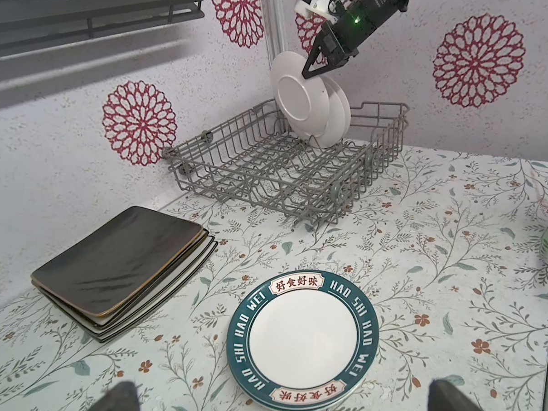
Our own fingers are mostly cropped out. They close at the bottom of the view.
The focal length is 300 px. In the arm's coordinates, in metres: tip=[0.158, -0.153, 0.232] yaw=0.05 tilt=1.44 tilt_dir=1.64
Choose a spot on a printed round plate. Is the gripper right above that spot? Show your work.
Printed round plate: at (305, 325)
Where the gripper would land: below the image
Gap right in the image ≈ -0.007 m
Gap up in the image ≈ 0.201 m
Image right, in the arm's axes = (cos(yaw), sin(yaw)) = (cos(0.05), sin(0.05)) = (0.999, 0.050)
Image up, in the arm's axes = (-sin(yaw), cos(yaw)) = (-0.050, 0.999)
Move = gap right × image right + gap up × image up = -0.007 × (0.999, 0.050) + 0.201 × (-0.050, 0.999) = (-0.017, 0.200) m
Goal = tip + move = (0.158, -0.153) + (-0.017, 0.200) = (0.141, 0.047) m
Length of the move = √((-0.017)² + 0.200²) = 0.201 m
Lined up (within 0.02 m)? 0.201 ≥ 0.02, so no
